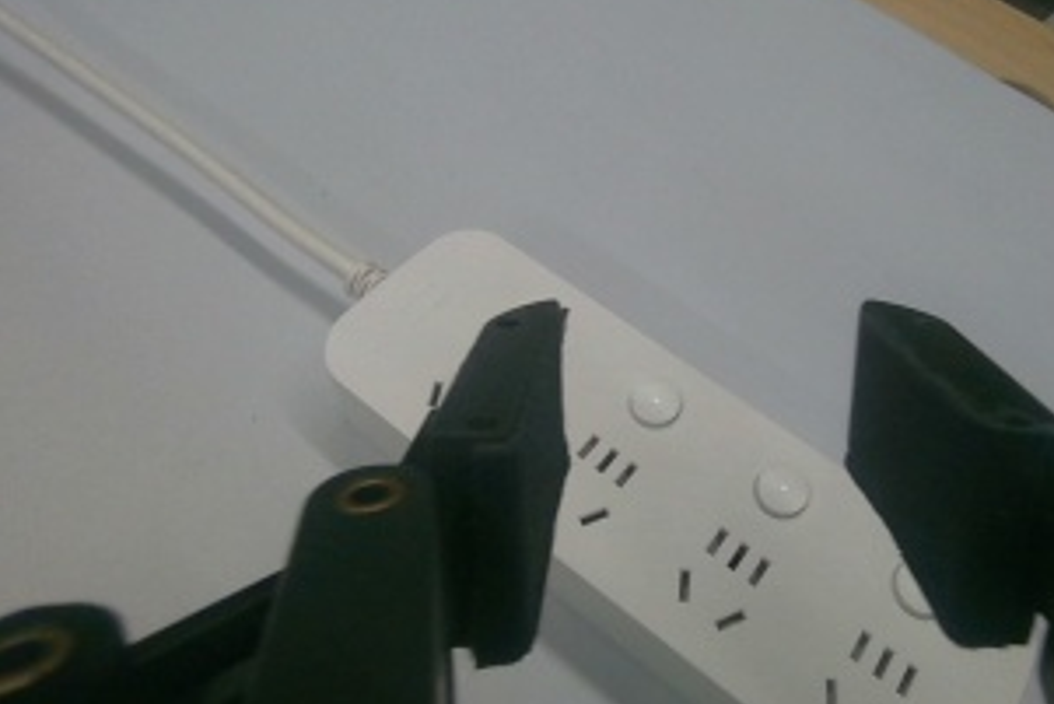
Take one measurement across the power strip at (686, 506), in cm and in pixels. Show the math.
Actual size ≈ 6.9 cm
Endpoints: (597, 622), (758, 414)
Apparent size = sqrt((758 - 597)^2 + (622 - 414)^2) = 263 px
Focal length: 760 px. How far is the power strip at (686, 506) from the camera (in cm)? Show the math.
Depth = focal length * actual size / apparent size = 760 * 6.9 / 263 = 19.9 cm
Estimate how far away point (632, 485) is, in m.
0.199
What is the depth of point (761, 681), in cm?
17.4
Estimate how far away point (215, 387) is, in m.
0.232
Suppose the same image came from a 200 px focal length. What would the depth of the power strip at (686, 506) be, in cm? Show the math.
Depth = focal length * actual size / apparent size = 200 * 6.9 / 263 = 5.2 cm
